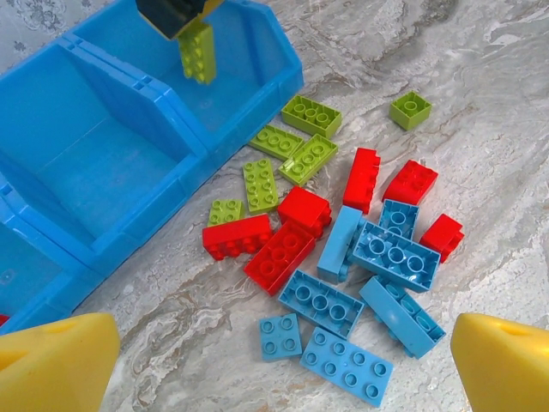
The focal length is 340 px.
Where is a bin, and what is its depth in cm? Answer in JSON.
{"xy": [129, 164], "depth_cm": 41.9}
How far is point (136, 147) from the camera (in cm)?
43.2
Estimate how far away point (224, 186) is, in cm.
38.1
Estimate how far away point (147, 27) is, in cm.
45.2
